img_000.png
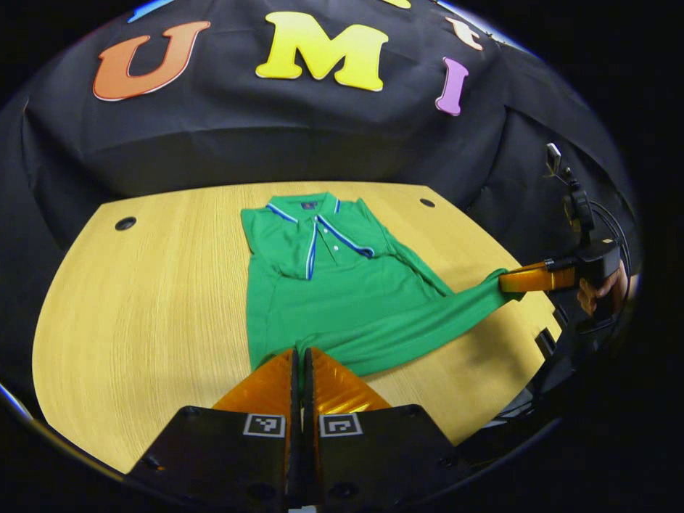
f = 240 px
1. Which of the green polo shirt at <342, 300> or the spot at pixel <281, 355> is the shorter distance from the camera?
Going with the spot at pixel <281, 355>.
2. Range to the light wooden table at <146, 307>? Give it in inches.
That's 8.7 in.
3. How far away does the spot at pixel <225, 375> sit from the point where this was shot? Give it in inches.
Looks like 7.7 in.
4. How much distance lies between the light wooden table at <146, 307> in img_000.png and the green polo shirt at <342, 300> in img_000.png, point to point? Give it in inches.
Somewhere around 10.9 in.
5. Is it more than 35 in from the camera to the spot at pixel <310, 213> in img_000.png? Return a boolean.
False
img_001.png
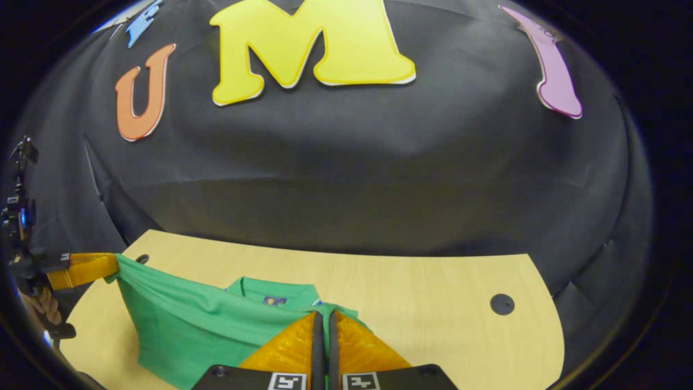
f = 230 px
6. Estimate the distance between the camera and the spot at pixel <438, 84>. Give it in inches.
The spot at pixel <438, 84> sits about 10.6 in away.
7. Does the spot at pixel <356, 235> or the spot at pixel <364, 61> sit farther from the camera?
The spot at pixel <356, 235>, by depth.
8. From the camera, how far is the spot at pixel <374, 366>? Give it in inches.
Around 2.6 in.
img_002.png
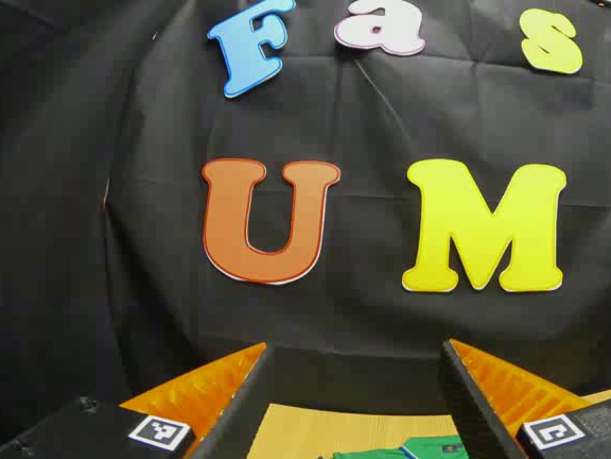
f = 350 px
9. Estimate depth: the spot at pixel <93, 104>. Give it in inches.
I'd estimate 25.2 in.
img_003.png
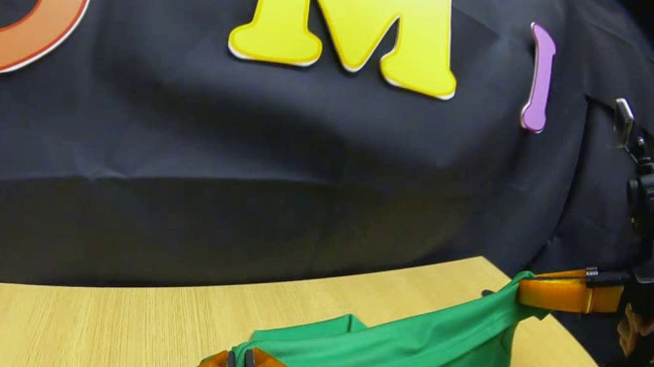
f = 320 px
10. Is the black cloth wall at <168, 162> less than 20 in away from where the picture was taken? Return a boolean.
True
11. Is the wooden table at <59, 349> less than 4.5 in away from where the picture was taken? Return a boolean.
False
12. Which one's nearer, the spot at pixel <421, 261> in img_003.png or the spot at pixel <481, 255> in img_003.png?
Closer: the spot at pixel <421, 261> in img_003.png
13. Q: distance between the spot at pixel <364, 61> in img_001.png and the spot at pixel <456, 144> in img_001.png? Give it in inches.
Just about 7.7 in.
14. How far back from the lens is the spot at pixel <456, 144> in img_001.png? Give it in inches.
About 12.1 in from the camera.
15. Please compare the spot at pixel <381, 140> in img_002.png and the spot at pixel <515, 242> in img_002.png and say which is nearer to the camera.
The spot at pixel <515, 242> in img_002.png is nearer the lens.
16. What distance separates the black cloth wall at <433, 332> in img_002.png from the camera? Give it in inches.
About 24.2 in.
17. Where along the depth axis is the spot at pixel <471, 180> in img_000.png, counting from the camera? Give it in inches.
I'd estimate 34.8 in.
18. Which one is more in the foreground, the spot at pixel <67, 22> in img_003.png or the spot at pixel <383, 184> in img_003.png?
Should be the spot at pixel <67, 22> in img_003.png.
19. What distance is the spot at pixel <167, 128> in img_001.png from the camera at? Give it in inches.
Maybe 13.9 in.
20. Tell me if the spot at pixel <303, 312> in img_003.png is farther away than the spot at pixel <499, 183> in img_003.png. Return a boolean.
False
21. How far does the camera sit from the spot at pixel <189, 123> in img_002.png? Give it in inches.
30.0 in, roughly.
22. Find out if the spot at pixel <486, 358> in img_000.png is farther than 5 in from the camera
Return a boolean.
True
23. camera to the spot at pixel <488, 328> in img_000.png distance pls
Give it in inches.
Maybe 13.0 in.
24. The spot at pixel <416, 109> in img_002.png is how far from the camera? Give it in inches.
It's 26.0 in away.
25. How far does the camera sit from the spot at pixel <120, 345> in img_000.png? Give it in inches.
It's about 6.5 in away.
